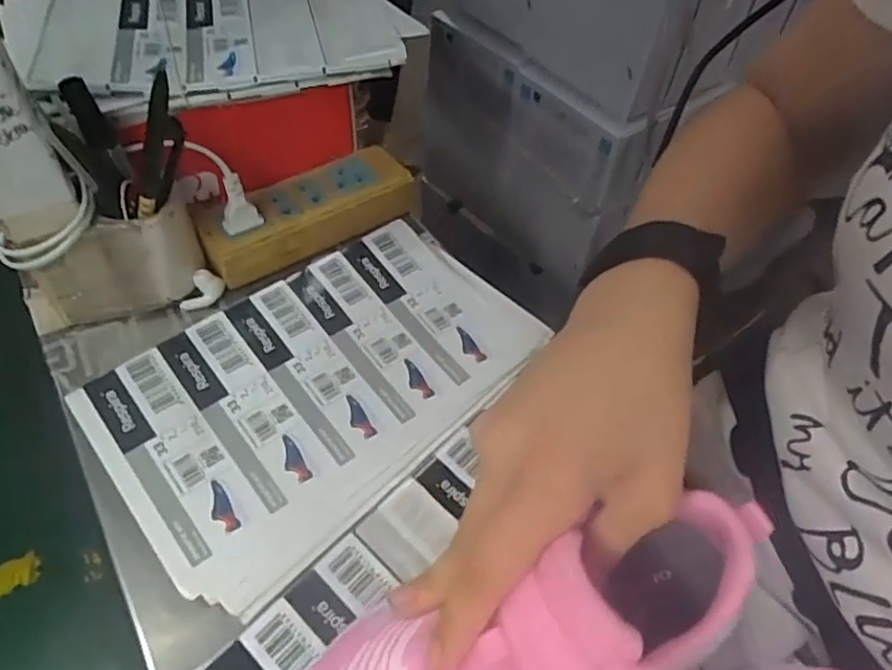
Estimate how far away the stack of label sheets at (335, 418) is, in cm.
38.0
